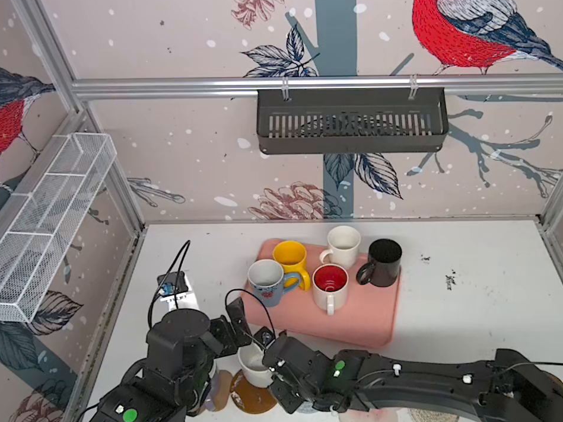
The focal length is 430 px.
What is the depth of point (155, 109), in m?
1.02
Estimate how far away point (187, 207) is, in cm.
123.7
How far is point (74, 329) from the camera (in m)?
0.98
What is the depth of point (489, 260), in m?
1.15
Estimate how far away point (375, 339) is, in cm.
97.1
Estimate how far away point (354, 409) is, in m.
0.62
